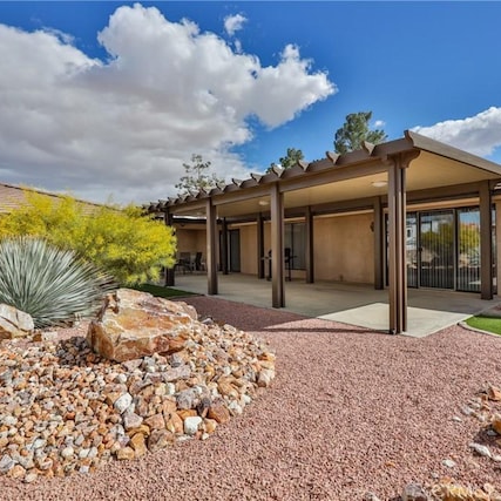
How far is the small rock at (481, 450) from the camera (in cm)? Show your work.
Edges: (469, 446), (492, 453)
Physical span ≈ 18.1 cm
Span in pixels = √((492 - 469)² + (453 - 446)²) = 24 px
Focal length ≈ 320 px
Depth = focal length · physical span / span in pixels = 320 · 18.1 / 24 = 241.3 cm
